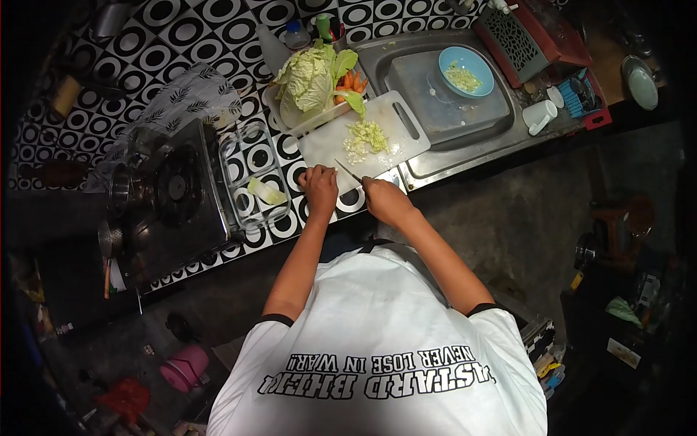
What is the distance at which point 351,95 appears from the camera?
0.477 metres

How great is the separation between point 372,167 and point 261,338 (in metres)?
0.474

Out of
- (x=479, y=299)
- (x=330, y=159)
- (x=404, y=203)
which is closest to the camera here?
(x=479, y=299)

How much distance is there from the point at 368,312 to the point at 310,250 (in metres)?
0.200

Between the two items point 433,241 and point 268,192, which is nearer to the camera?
point 433,241

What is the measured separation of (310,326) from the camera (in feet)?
0.934

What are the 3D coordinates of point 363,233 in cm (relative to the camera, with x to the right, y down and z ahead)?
(8.7, 8.8, 137.6)

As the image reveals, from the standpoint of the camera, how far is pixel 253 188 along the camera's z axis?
0.601 m

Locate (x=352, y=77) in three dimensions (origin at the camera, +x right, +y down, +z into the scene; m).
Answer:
(0.008, -0.361, 0.491)

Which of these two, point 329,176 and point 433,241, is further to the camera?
point 329,176

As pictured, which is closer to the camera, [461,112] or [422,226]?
[422,226]

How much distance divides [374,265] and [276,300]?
196mm

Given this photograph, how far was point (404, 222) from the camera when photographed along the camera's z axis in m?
0.399

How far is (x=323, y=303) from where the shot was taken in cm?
33.9

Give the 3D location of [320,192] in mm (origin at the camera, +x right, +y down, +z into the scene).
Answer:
(-66, -60, 510)

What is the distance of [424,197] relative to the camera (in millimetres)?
1383

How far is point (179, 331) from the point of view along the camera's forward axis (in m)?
1.418

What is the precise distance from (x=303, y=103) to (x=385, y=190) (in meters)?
0.250

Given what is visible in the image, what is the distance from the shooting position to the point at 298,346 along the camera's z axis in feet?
0.805

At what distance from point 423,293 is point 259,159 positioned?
0.545 metres

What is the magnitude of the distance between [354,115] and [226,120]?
0.413 meters

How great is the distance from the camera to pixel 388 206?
41.1cm

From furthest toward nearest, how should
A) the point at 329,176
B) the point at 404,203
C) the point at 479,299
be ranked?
1. the point at 329,176
2. the point at 404,203
3. the point at 479,299
